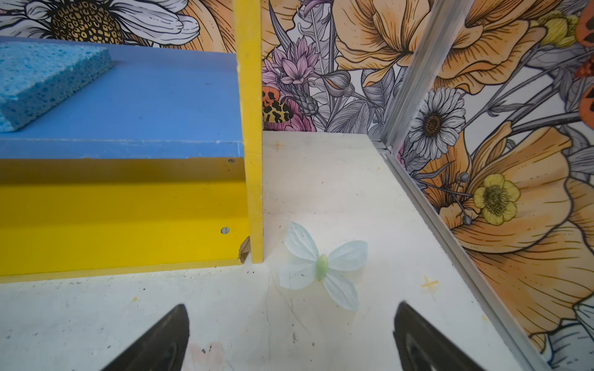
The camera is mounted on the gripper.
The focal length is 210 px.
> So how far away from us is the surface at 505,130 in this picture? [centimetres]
27.5 cm or so.
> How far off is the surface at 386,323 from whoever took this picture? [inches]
Close to 8.0 in.
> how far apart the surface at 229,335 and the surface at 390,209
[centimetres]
roughly 25.6 cm
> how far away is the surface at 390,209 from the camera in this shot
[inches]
Roughly 12.1 in from the viewpoint.
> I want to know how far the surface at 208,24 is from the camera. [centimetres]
That's 33.1 cm.
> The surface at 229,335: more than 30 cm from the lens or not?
no
